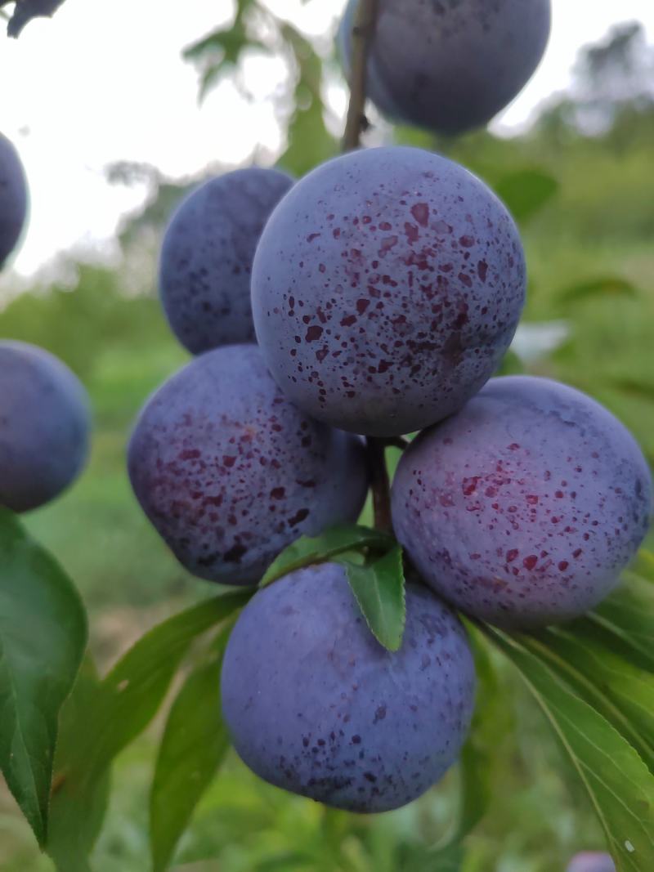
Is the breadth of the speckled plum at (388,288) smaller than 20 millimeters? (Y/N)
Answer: N
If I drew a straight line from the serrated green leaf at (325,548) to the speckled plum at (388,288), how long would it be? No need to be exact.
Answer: 53 millimeters
